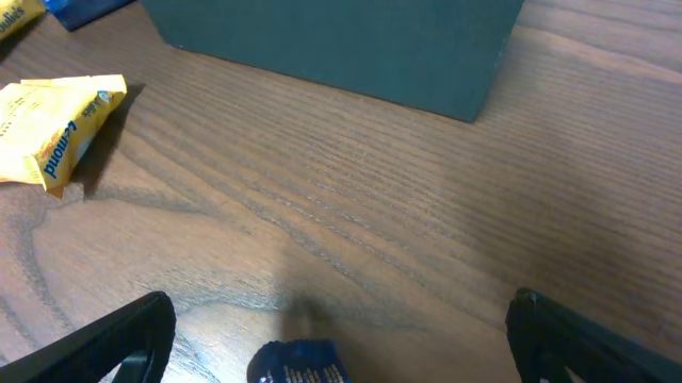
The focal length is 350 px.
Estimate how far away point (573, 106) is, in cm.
18.7
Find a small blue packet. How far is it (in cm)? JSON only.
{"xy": [299, 361], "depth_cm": 11.9}
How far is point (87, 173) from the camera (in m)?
0.185
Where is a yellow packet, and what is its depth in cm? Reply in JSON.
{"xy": [55, 111], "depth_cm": 17.5}
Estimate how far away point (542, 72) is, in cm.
19.9
